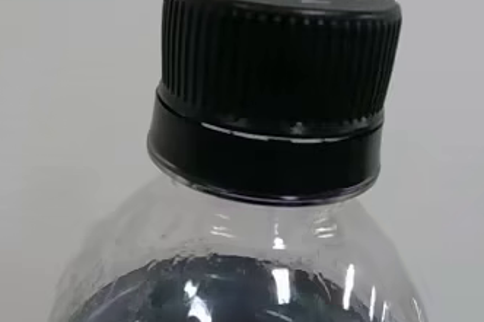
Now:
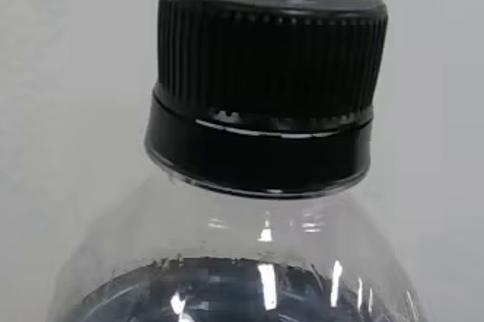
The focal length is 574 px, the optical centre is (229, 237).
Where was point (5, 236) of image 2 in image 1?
[0, 222]
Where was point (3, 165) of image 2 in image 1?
[6, 164]
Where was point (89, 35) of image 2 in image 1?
[83, 70]
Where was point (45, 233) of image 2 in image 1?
[34, 222]
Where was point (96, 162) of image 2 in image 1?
[80, 168]
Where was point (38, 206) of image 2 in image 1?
[30, 199]
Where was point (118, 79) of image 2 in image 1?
[103, 105]
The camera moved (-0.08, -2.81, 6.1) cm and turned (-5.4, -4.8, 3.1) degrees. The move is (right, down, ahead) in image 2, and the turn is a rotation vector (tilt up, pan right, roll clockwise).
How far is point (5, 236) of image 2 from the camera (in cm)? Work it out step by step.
Same point in image 1: (0, 222)
Lens distortion: small
Without the rotation = (0, 222) rotated by (5.4, 4.8, -3.1) degrees = (51, 180)
Parallax in y = 180 - 236 = -56 px
Pixels from centre = 180 - 237 = -57 px
Depth = (focal length · move down - pixels from centre · move ahead) / parallax = (574 · (-2.81) - (-57) · 6.1) / (-56) = (-1612.94 - (-347.7)) / (-56) = -1265.24 / (-56) = 22.6 cm
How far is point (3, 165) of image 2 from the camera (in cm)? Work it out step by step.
Same point in image 1: (6, 164)
Lens distortion: small
Without the rotation = (6, 164) rotated by (5.4, 4.8, -3.1) degrees = (52, 122)
Parallax in x = 52 - 3 = 49 px
Pixels from centre = 52 - 229 = -177 px
Depth = (focal length · move right - pixels from centre · move ahead) / parallax = (574 · (-0.08) - (-177) · 6.1) / 49 = (-45.92 - (-1079.7)) / 49 = 1033.78 / 49 = 21.1 cm
